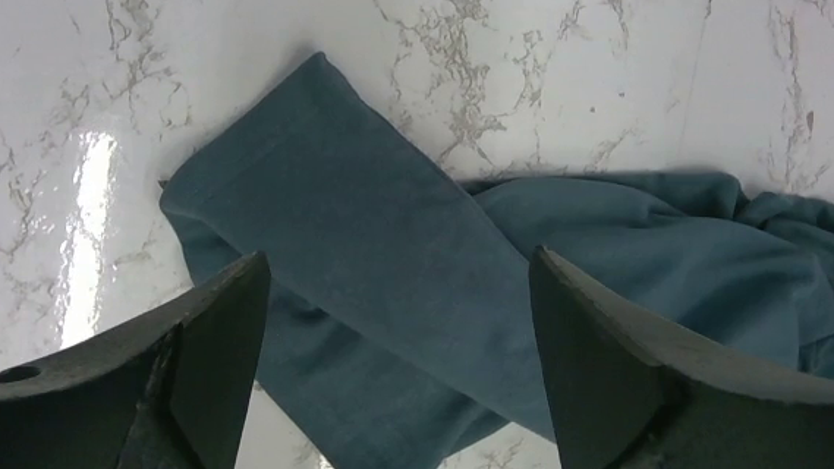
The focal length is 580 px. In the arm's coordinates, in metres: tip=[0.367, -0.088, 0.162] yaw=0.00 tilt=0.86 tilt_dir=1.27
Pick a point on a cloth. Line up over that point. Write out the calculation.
Cloth: pixel (441, 362)
Where the gripper would land: (310, 217)
Gap right in the picture ≈ 0.061 m
Gap up in the picture ≈ -0.073 m
Picture right, in the arm's axes = (cos(yaw), sin(yaw)) = (cos(0.00), sin(0.00)) = (1.000, 0.000)
Picture up, in the arm's axes = (-sin(yaw), cos(yaw)) = (0.000, 1.000)
Move = gap right · picture right + gap up · picture up = 0.061 · (1.000, 0.000) + (-0.073) · (0.000, 1.000) = (0.061, -0.073) m
New position = tip + move = (0.367, -0.088) + (0.061, -0.073) = (0.428, -0.161) m
Distance to move = √(0.061² + (-0.073)²) = 0.095 m
Lined up to begin with (within 0.02 m)? 0.095 ≥ 0.02, so no
